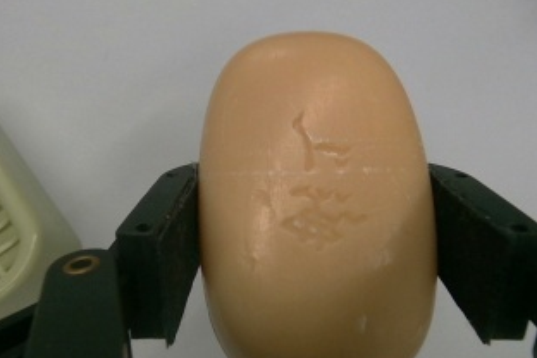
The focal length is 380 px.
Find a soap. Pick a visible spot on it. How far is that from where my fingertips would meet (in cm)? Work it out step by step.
Where the fingertips would meet: at (303, 193), depth: about 11.4 cm
Soap: at (315, 207), depth: about 7.6 cm
Ahead = object depth - fingertip depth = 7.6 - 11.4 = -3.8 cm
Right of the fingertips: about -0.1 cm
Down from the fingertips: about 0.0 cm
Total distance = sqrt(ahead^2 + right^2 + down^2) = sqrt((-3.8)^2 + (-0.1)^2 + 0.0^2) = 3.8 cm
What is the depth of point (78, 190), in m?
0.18
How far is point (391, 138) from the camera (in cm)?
8.2
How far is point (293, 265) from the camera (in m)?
0.07
